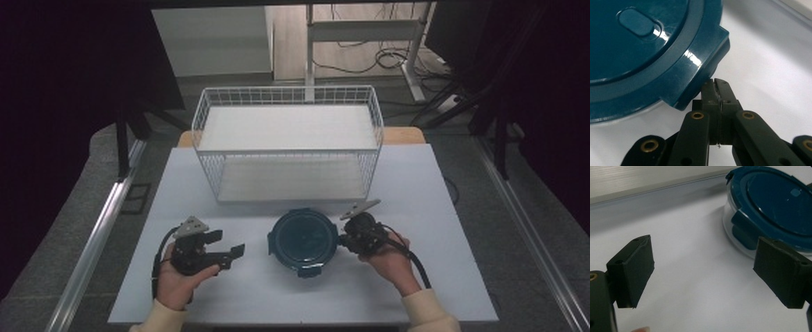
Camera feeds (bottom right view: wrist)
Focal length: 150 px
1. Which one is farther, camera-wise: the point at (x=772, y=275) or the container at (x=786, y=208)?
the container at (x=786, y=208)
2. Between the point at (x=596, y=275) and the point at (x=684, y=177), what's closest to the camera?
the point at (x=596, y=275)
3. Find the distance between the point at (x=660, y=306) and the camera.
15.3 cm
